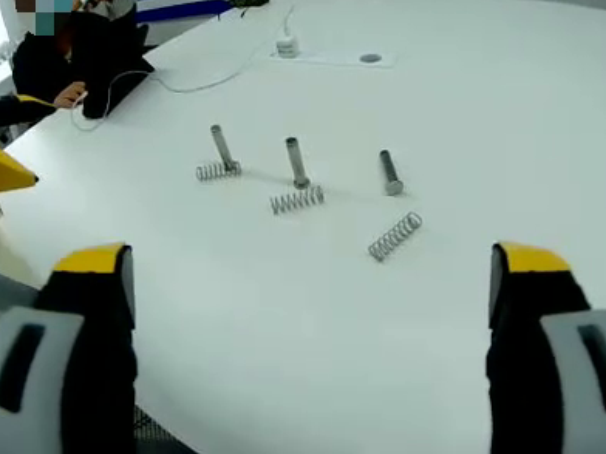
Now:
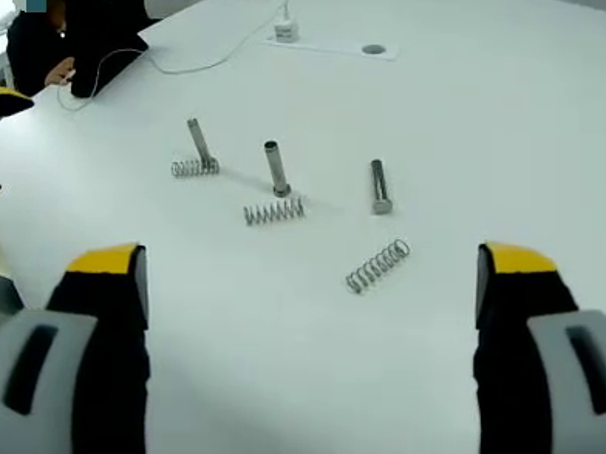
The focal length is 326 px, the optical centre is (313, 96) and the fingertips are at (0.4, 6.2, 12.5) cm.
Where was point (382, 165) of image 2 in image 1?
[390, 154]
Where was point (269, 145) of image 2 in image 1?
[290, 141]
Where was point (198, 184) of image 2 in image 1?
[222, 185]
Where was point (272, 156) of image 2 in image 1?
[293, 151]
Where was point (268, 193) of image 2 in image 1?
[289, 186]
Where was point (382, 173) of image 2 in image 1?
[391, 161]
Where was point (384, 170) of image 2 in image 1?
[392, 159]
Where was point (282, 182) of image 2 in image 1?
[302, 176]
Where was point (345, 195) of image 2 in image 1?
[359, 181]
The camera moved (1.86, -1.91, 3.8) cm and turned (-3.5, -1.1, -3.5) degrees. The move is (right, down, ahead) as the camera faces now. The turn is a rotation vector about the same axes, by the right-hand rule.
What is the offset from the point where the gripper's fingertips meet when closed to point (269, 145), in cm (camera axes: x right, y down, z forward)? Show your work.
Same point in image 1: (290, 141)
Lens distortion: small
With the camera's turn undone = (290, 141) rotated by (3.5, 1.1, 3.5) degrees = (294, 120)
Shift in x = 294 − 269 = 25 px
Pixels from centre = 294 − 313 = -19 px
Depth = (focal length × move right − pixels from centre × move ahead) / shift = (326 × 1.86 − (-19) × 3.8) / 25 = (606.36 − (-72.2)) / 25 = 678.56 / 25 = 27.1 cm
Right of the camera = (x − centre x) × depth / focal length = (269 − 313) × 27.1 / 326 = -3.7 cm
Down from the camera = (y − centre y) × depth / focal length = (145 − 96) × 27.1 / 326 = 4.1 cm
Offset = (right, down, depth) − fingertips = (-3.7, 4.1, 27.1) − (0.4, 6.2, 12.5) = (-4.1, -2.1, 14.6) cm
If I closed now, would that point be between the fingertips? no
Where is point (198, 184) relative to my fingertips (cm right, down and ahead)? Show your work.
Same point in image 1: (222, 185)
Lens distortion: too large to triangulate
Depth by eye ≈ 31.4 cm
Right of the camera ≈ -11.9 cm
Down from the camera ≈ 9.1 cm
Offset = (right, down, depth) − fingertips = (-11.9, 9.1, 31.4) − (0.4, 6.2, 12.5) = (-12.3, 2.9, 18.9) cm
If I closed now, would that point be between the fingertips? no
